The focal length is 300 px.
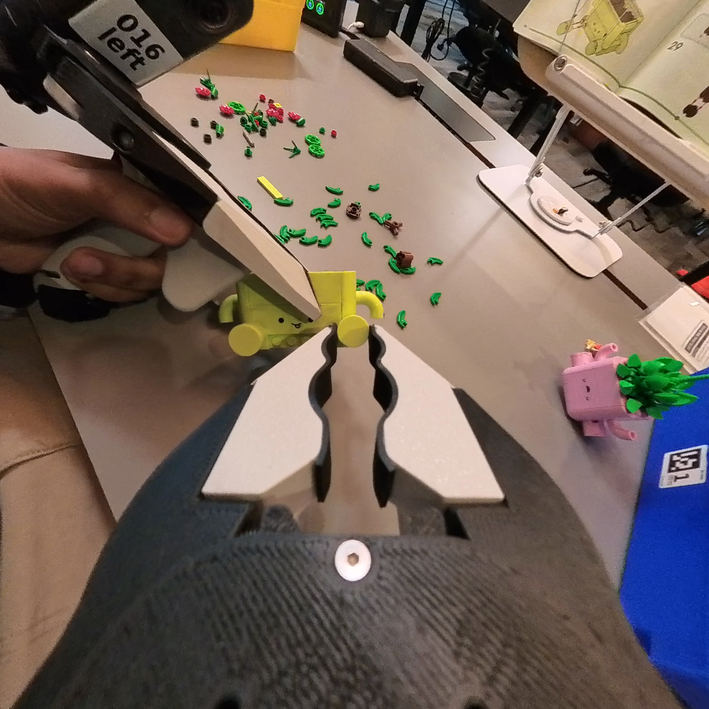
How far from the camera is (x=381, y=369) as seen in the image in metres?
0.103

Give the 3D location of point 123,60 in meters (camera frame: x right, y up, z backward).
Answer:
(-0.117, 0.149, -0.150)

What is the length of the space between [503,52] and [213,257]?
6.844 feet

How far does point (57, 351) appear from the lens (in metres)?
0.171

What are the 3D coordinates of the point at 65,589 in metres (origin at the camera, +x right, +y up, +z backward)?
(-0.140, -0.114, -0.144)

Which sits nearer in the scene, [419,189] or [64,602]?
[64,602]

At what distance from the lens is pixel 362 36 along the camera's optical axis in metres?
0.603

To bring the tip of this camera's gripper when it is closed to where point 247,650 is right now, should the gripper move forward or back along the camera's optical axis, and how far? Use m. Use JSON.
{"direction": "back", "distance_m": 0.112}

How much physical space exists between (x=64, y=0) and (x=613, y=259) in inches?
23.80

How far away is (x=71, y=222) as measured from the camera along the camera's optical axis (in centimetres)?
14.5

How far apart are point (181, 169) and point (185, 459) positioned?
114 millimetres

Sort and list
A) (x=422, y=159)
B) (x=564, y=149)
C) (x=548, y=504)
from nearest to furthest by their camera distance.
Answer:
(x=548, y=504) < (x=422, y=159) < (x=564, y=149)

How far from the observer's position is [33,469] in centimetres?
15.9

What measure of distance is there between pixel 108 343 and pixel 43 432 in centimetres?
5.8

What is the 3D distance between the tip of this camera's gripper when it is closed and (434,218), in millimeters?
275

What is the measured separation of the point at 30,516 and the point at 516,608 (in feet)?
0.720

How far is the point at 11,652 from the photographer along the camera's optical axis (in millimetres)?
130

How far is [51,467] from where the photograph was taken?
6.41 inches

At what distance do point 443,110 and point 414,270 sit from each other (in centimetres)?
44.9

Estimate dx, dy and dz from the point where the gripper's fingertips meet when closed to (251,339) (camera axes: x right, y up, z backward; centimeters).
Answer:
(-5.0, -0.7, 0.7)

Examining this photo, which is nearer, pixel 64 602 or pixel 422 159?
pixel 64 602

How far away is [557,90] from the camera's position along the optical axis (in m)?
0.333

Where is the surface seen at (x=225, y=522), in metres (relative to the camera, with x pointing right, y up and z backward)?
(-0.026, -0.033, -0.059)

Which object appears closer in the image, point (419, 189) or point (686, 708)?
point (686, 708)

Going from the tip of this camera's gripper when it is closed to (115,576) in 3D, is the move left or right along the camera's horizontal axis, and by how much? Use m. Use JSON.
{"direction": "left", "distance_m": 0.041}

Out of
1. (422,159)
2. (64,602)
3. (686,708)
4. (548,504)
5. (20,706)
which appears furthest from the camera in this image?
(422,159)

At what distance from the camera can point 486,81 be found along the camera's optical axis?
155.9cm
